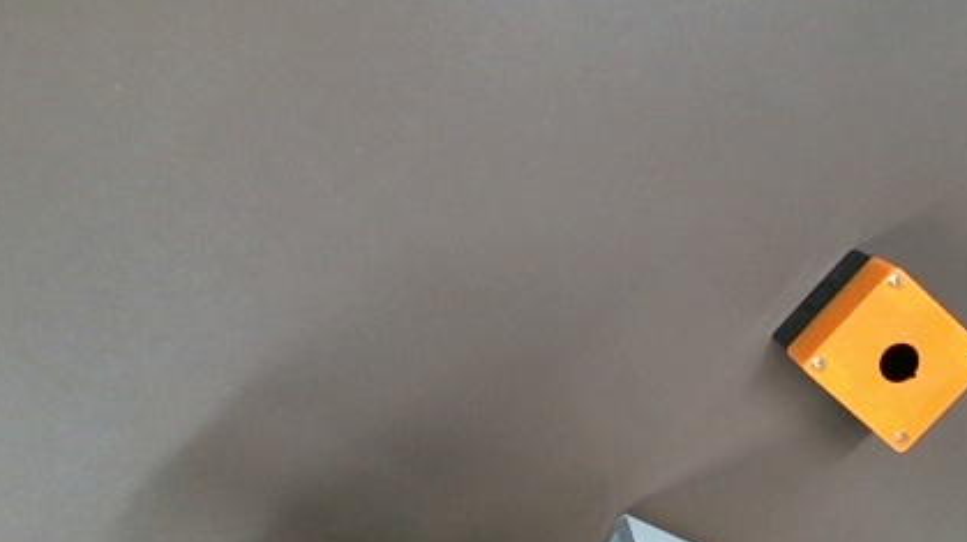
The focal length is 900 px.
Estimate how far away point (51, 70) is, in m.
0.47
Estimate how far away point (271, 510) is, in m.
0.53
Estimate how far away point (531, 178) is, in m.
0.49
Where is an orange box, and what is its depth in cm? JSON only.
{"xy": [871, 337], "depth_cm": 46.3}
